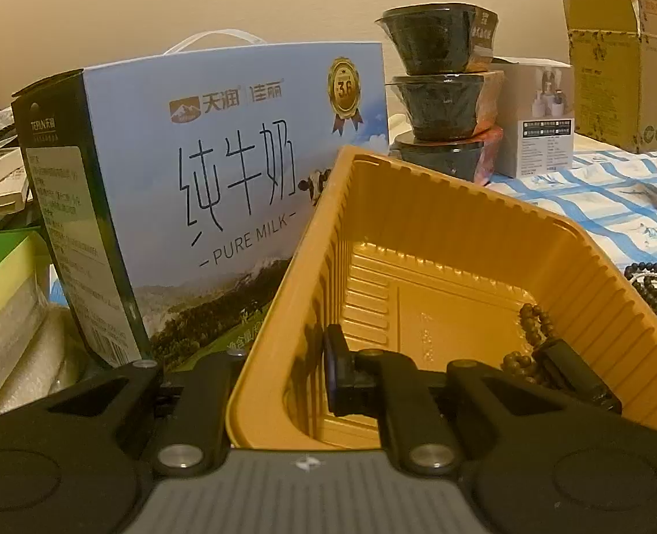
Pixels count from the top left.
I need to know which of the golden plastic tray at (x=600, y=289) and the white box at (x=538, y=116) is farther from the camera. The white box
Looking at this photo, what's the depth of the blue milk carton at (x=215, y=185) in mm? About 215 millimeters
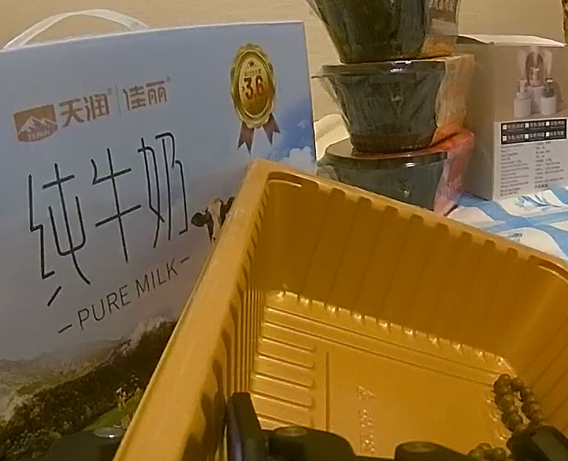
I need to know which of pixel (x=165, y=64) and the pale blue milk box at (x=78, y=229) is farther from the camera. Pixel (x=165, y=64)
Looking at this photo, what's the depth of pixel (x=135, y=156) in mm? About 241 millimeters
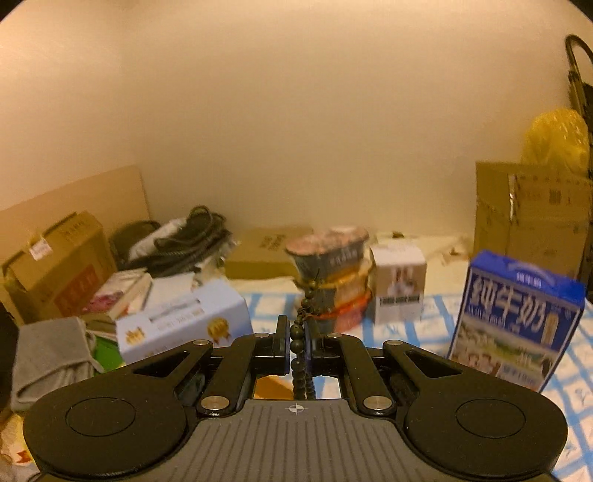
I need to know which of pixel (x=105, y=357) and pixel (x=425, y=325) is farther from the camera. Pixel (x=425, y=325)
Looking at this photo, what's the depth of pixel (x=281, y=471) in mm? About 38 millimeters
